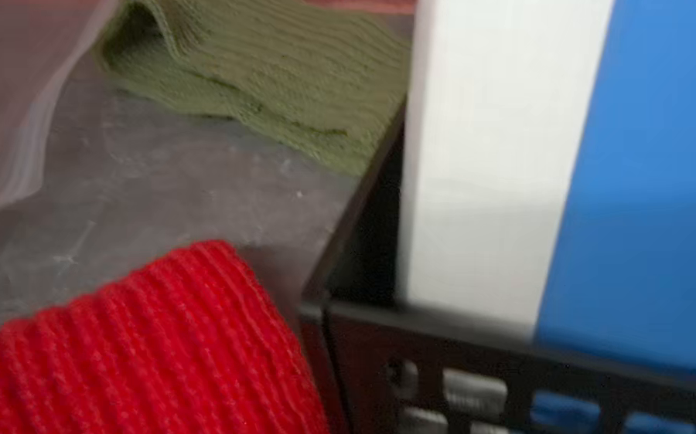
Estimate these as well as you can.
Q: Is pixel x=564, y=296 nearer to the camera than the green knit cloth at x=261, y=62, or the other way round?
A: Pixel x=564, y=296.
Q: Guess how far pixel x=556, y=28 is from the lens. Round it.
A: 10 centimeters.
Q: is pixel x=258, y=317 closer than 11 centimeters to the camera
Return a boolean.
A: False
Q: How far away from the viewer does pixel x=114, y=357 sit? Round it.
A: 19 centimeters.
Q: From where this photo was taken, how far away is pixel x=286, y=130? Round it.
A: 31 centimeters.
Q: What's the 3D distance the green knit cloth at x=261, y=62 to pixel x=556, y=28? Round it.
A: 25 centimeters.
